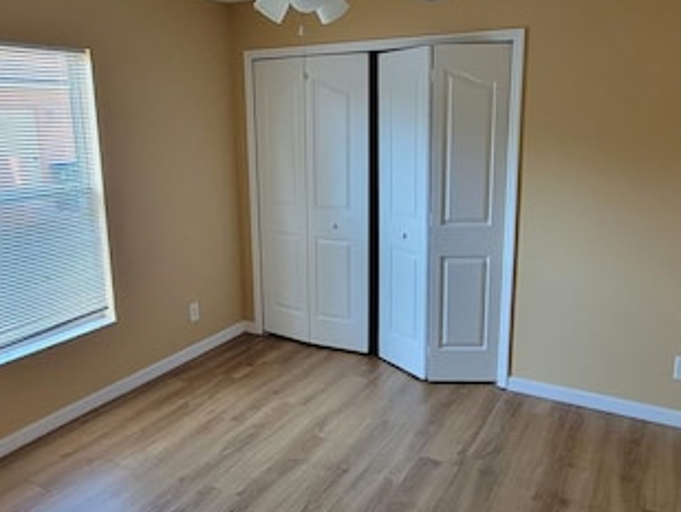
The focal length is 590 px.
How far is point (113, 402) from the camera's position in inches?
129

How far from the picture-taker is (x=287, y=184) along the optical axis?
3.96 m

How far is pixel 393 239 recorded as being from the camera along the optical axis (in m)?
3.63

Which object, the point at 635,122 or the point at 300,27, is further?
the point at 300,27

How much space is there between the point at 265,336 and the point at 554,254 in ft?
6.99

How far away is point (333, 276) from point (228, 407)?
3.75 ft

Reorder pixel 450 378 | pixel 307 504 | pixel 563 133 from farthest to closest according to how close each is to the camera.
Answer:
pixel 450 378, pixel 563 133, pixel 307 504

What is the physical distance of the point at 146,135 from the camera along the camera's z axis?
3.33m

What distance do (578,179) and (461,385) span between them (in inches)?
53.0

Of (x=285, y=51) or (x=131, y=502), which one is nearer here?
(x=131, y=502)

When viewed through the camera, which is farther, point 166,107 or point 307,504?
point 166,107

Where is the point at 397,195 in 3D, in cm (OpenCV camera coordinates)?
(34, -37, 352)

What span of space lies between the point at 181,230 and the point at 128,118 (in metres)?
0.79

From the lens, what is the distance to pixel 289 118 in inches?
150

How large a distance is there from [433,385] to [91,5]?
279cm

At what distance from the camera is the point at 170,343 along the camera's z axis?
3711 millimetres

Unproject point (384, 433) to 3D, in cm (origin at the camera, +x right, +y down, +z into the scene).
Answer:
(22, 89, 299)

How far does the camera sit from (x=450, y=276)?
3.42 metres

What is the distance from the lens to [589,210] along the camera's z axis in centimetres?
301

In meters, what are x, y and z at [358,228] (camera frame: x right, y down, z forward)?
(0.11, -0.18, 3.79)

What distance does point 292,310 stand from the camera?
418 centimetres

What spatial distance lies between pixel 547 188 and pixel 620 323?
2.55 ft

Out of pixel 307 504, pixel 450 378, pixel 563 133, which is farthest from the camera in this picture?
pixel 450 378
